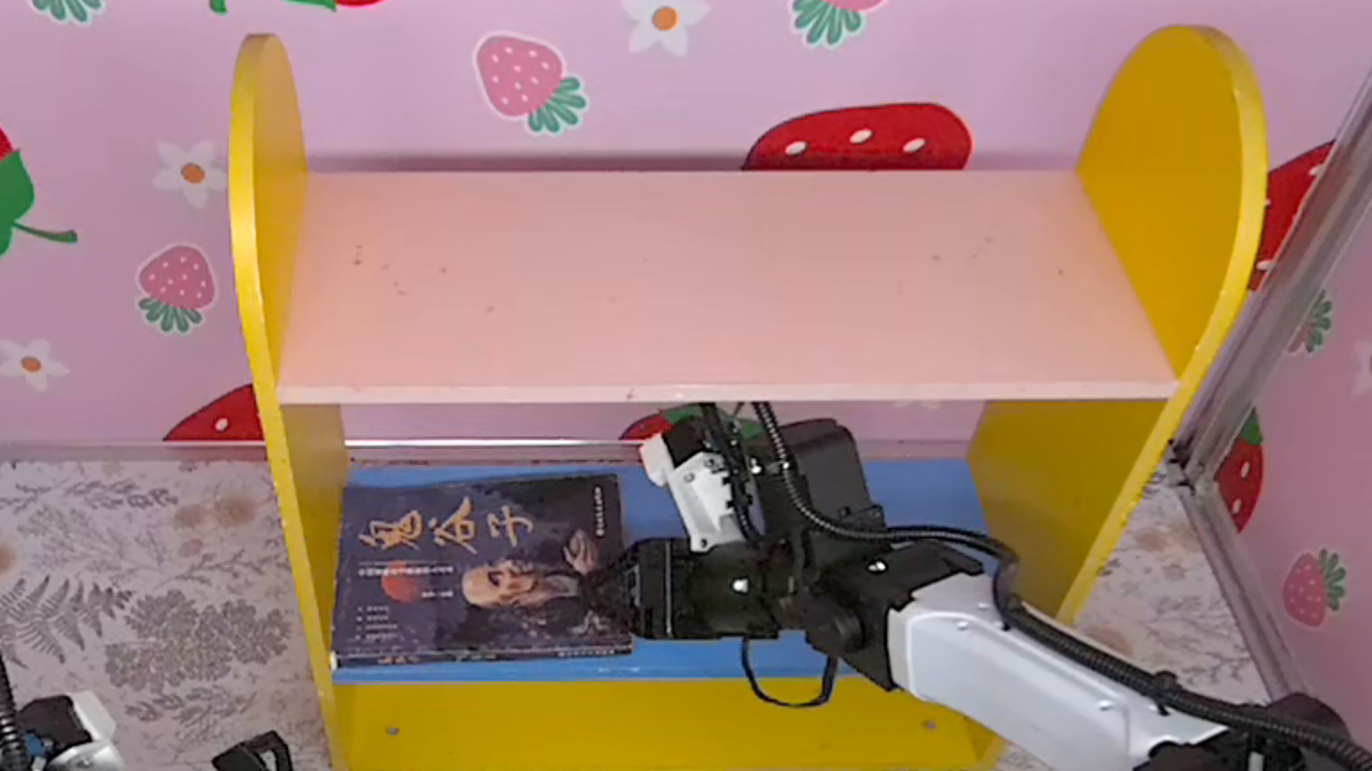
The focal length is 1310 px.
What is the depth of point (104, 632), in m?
1.111
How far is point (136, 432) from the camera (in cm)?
126.8
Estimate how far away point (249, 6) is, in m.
0.954
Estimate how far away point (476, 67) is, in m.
0.993
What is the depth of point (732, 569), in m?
0.824
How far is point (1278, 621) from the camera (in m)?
1.171
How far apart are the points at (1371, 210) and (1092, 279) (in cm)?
45.5
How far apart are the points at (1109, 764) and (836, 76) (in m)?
0.626
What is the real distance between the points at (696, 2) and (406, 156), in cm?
25.1
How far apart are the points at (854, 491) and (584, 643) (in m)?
0.228
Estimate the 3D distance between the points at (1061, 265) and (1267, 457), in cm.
55.5
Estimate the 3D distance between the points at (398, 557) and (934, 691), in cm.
40.9
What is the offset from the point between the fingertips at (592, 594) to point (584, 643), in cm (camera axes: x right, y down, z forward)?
-0.8, 3.3, -2.7
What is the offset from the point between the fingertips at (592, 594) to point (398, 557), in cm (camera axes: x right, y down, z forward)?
-14.0, -2.7, 1.8
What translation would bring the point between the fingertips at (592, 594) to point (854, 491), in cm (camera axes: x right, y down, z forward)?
14.1, -6.3, -17.0
